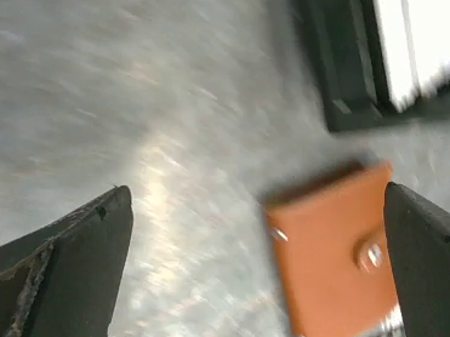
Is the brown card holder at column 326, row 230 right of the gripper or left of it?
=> right
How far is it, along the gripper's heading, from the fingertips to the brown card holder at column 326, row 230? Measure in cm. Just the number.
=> 5.3
